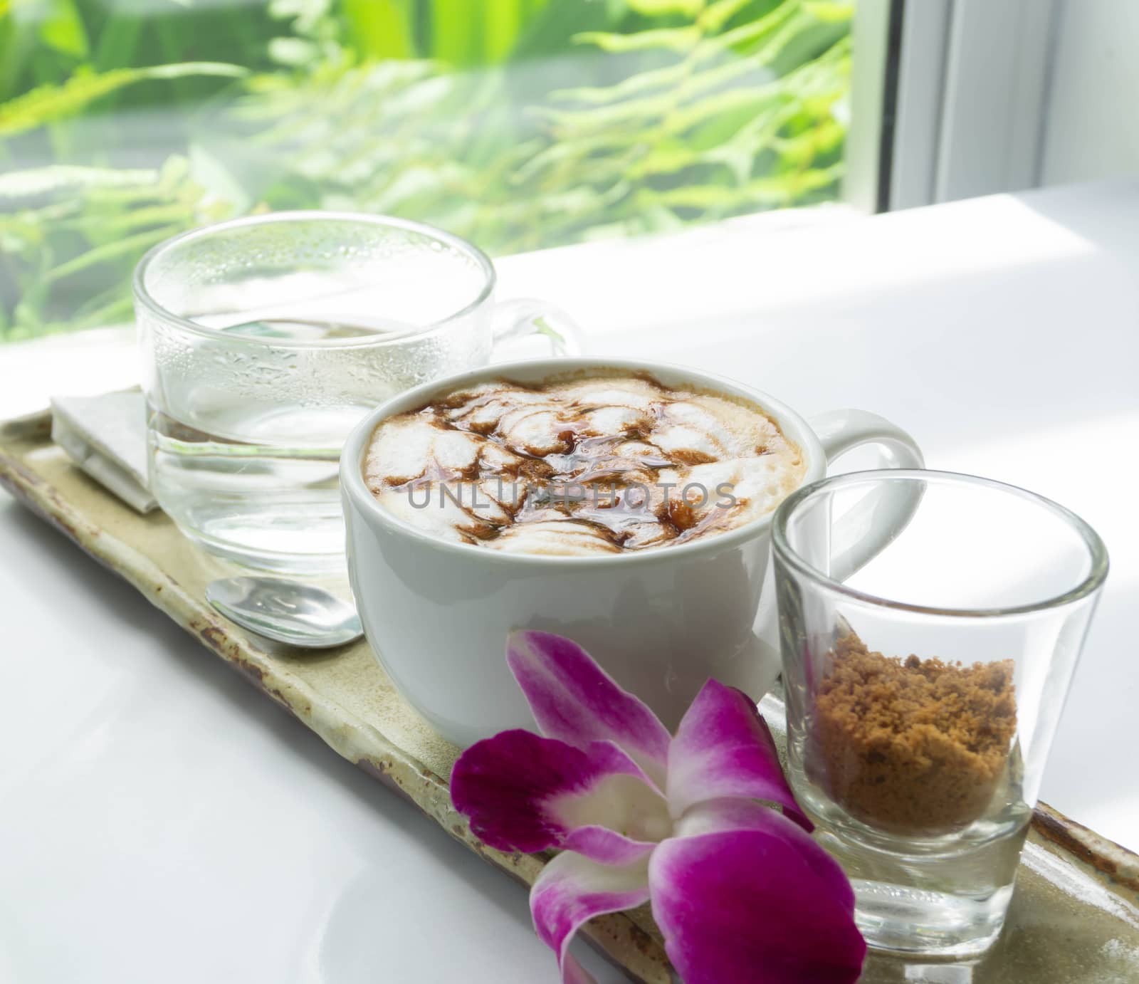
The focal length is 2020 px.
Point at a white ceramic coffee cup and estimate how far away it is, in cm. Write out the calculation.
Location: (582, 596)
Edges: (364, 619), (901, 522)
Span in the image = sqrt((901 - 364)^2 + (619 - 522)^2) = 546 px
Actual span: about 9.8 cm
Depth = focal length * actual span / span in the image = 2020 * 9.8 / 546 = 36.3 cm
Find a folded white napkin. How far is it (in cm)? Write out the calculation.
Location: (107, 442)
Edges: (74, 396), (154, 508)
Span in the image = sqrt((154 - 74)^2 + (508 - 396)^2) = 138 px
Actual span: about 3.4 cm
Depth = focal length * actual span / span in the image = 2020 * 3.4 / 138 = 49.8 cm
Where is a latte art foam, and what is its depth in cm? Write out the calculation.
Location: (579, 467)
Edges: (364, 467), (804, 463)
Span in the image = sqrt((804 - 364)^2 + (467 - 463)^2) = 440 px
Actual span: about 8.5 cm
Depth = focal length * actual span / span in the image = 2020 * 8.5 / 440 = 39.0 cm
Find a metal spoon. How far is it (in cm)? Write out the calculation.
Location: (286, 611)
Edges: (206, 590), (362, 631)
Span in the image = sqrt((362 - 206)^2 + (631 - 590)^2) = 161 px
Actual span: about 3.5 cm
Depth = focal length * actual span / span in the image = 2020 * 3.5 / 161 = 43.9 cm
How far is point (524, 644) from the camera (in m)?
0.35
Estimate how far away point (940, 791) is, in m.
0.33
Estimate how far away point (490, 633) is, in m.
0.36
